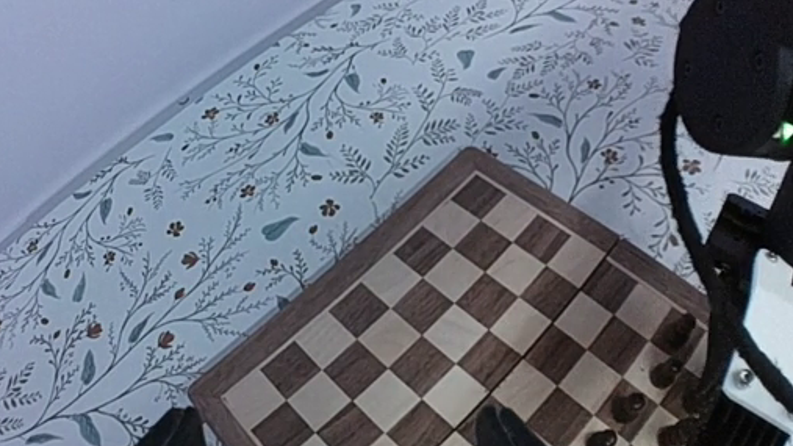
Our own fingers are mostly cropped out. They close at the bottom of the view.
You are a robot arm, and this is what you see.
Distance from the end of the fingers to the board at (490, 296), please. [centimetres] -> Around 26.3cm.
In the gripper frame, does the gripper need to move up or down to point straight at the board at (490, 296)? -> Down.
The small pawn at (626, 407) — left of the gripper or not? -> No.
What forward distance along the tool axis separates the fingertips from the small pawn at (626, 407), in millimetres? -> Around 111mm.
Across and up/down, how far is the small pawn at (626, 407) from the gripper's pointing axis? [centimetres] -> 16.8cm to the right; 15.2cm down.
